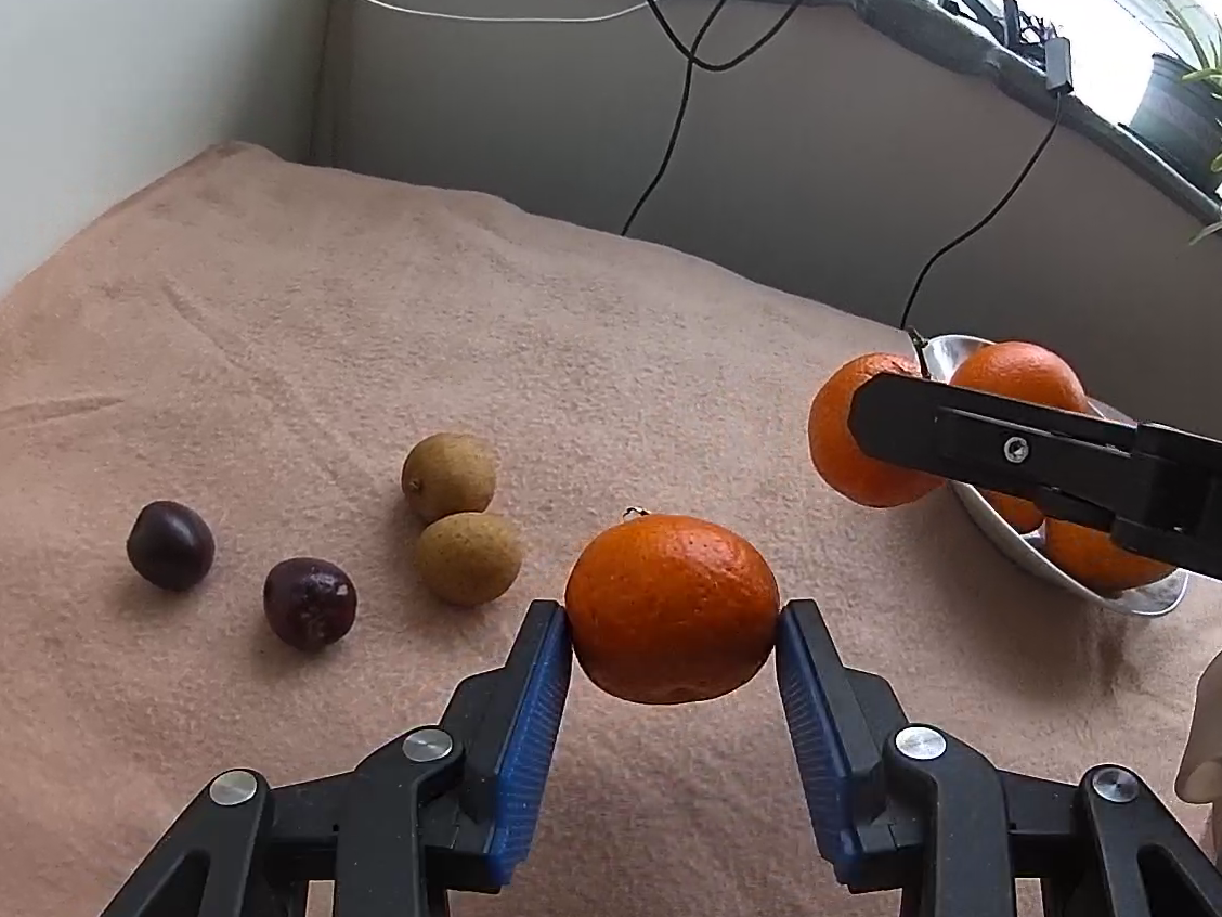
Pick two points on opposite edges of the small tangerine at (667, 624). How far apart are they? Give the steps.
Physical size ≈ 3.5 cm
Edges: (653, 704), (688, 516)
Apparent size = √((688 - 653)² + (704 - 516)²) = 191 px
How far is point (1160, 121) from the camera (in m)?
0.484
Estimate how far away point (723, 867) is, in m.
0.137
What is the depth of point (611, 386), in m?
0.255
